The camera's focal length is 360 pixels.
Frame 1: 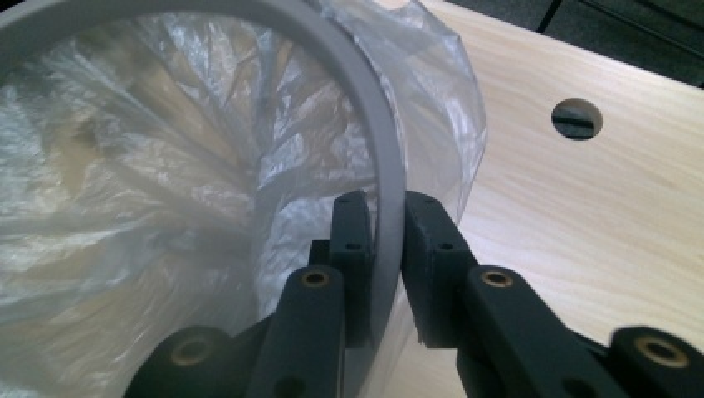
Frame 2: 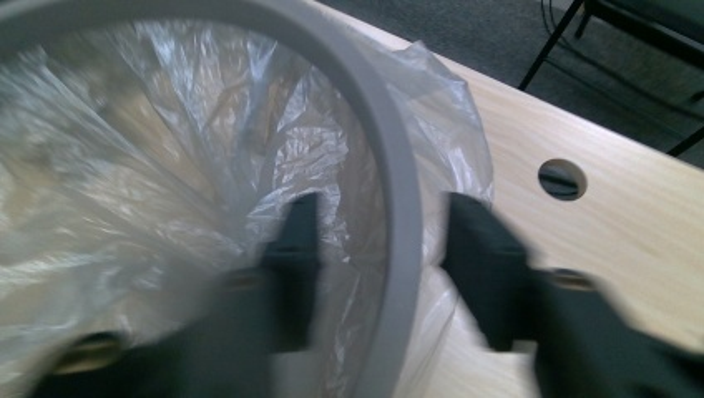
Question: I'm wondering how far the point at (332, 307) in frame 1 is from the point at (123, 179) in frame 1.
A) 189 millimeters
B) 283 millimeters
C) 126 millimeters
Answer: A

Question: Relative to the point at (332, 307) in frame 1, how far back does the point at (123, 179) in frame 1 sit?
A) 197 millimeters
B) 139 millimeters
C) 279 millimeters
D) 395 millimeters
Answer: B

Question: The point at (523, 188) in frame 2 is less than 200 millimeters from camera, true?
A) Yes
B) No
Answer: B

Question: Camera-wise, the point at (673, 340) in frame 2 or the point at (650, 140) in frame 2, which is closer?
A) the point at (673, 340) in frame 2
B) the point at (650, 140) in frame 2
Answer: A

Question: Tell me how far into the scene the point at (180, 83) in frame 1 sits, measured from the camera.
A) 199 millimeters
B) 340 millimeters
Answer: A

